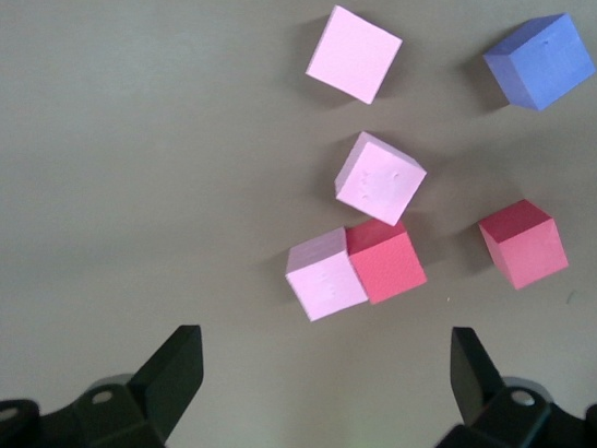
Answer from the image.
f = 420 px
If the robot picked up the pink block at <355, 51>, it would carry it to the purple block at <541, 60> by moving it to the right in the frame.
The purple block at <541, 60>, when compared with the pink cube at <379, 179> in the photo, sits on the right.
In this picture, the red block at <384, 259> is positioned, with respect to the purple block at <541, 60>, to the left.
The vertical direction in the picture that takes the pink cube at <379, 179> to the red block at <384, 259> is down.
the on-screen vertical direction for getting the pink cube at <379, 179> to the purple block at <541, 60> is up
